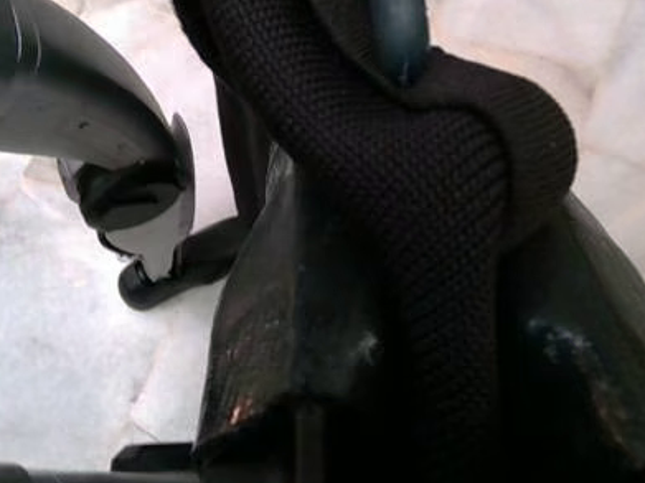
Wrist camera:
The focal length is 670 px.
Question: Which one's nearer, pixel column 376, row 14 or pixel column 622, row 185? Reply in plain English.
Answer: The closer one is pixel column 376, row 14.

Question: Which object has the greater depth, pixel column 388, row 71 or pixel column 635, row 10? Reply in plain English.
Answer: That would be pixel column 635, row 10.

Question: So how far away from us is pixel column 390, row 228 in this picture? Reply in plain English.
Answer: The depth is 2.3 in.

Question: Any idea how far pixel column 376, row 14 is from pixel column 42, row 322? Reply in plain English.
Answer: ~34.5 in

